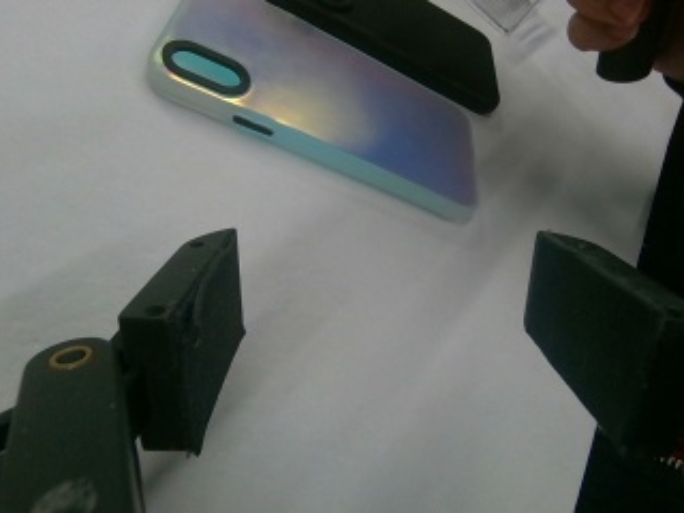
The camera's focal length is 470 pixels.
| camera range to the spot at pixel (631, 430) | 7.3 centimeters. |
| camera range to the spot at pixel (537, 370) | 18.9 centimeters. |
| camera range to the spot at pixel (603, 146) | 32.6 centimeters. |
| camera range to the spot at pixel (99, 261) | 13.2 centimeters. |
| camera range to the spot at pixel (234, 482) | 12.0 centimeters. |
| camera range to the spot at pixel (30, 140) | 14.0 centimeters. |
